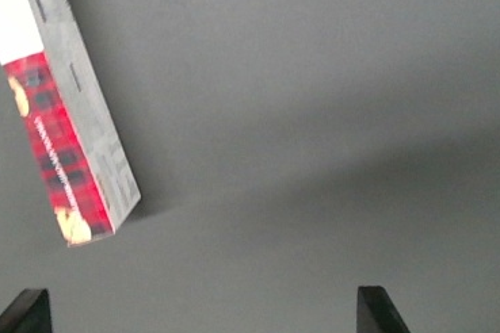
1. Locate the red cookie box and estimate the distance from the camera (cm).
(x=42, y=83), 37.3 cm
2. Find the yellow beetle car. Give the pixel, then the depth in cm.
No yellow beetle car in this image.
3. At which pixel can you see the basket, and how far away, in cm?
Not visible.
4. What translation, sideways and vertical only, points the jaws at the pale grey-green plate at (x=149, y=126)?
Pale grey-green plate not found.
